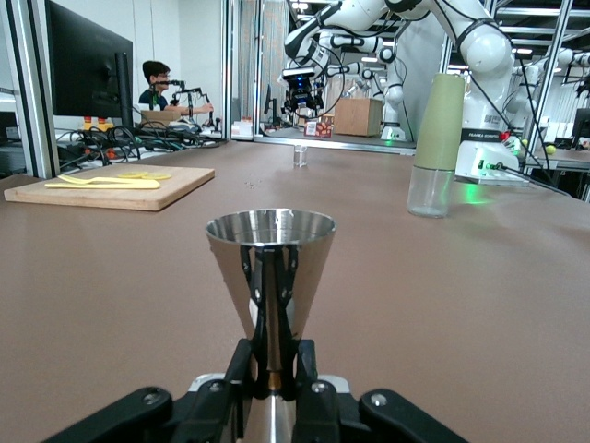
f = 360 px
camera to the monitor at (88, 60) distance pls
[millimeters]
1216 millimeters
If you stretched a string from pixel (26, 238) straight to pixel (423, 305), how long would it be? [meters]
0.440 meters
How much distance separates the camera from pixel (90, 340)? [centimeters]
24.1 centimeters
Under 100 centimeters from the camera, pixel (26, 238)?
yes
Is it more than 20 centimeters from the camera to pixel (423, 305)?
yes
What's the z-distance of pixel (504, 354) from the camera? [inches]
10.0 inches
